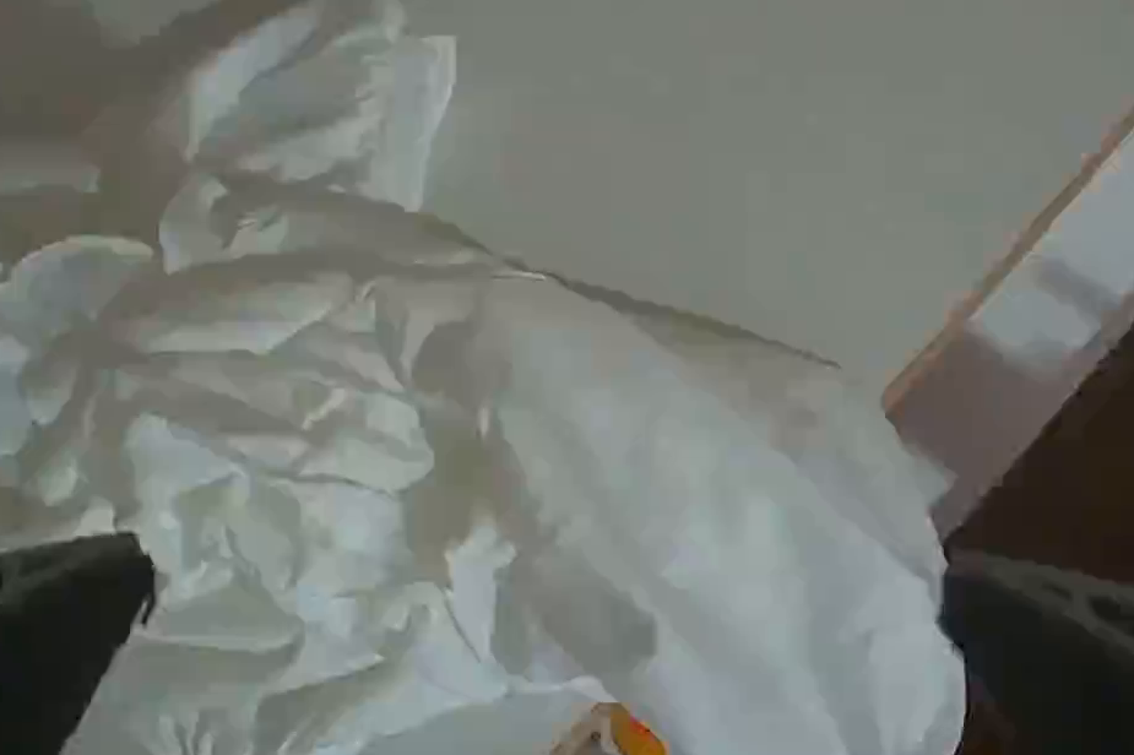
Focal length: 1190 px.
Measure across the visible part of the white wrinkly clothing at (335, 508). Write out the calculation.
Real span ≈ 15.0 cm
Opposite edges: (138, 742), (537, 270)
Apparent span = √((537 − 138)² + (742 − 270)²) = 618 px
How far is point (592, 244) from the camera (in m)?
0.320
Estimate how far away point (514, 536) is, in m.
0.244
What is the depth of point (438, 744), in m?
0.284
